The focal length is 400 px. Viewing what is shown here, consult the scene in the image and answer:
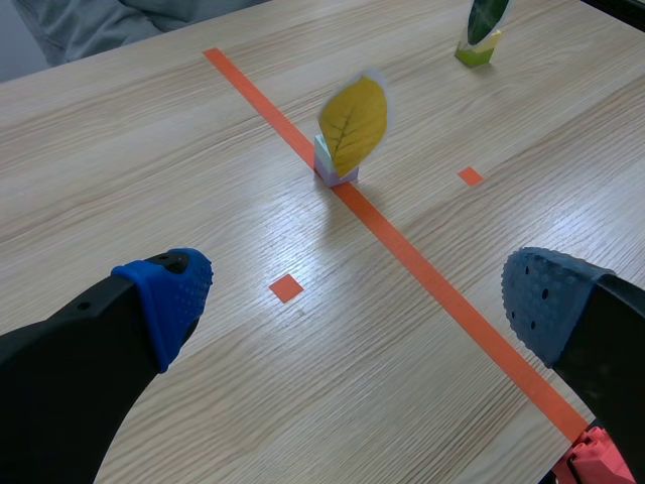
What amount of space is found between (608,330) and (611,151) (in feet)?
1.440

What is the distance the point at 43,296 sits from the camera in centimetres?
30.3

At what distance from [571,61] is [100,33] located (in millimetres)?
677

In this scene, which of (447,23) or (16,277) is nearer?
(16,277)

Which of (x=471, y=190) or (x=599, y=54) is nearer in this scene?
(x=471, y=190)

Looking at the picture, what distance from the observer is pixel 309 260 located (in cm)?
33.1

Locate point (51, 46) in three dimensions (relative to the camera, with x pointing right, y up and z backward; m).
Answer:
(-0.483, 0.359, -0.692)

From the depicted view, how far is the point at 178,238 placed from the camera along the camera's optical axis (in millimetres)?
336

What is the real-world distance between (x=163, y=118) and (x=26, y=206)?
0.151 meters

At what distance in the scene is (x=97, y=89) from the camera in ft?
1.406

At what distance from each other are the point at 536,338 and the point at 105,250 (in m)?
0.329

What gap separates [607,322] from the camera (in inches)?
3.03

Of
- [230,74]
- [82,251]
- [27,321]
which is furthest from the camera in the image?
[230,74]

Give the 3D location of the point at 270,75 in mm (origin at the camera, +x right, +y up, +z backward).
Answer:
(-64, 202, -455)

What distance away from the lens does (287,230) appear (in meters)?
0.345

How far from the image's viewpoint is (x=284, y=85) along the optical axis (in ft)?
1.464

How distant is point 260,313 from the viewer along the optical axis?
0.305 meters

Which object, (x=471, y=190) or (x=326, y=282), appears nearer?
(x=326, y=282)

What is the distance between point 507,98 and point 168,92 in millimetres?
383

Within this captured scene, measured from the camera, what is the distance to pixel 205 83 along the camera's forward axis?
0.442 m

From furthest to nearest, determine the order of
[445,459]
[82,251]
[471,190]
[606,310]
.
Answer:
[471,190] → [82,251] → [445,459] → [606,310]

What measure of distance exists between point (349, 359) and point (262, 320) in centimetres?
7.2

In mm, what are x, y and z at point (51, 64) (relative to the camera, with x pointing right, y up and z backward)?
(-510, 347, -730)
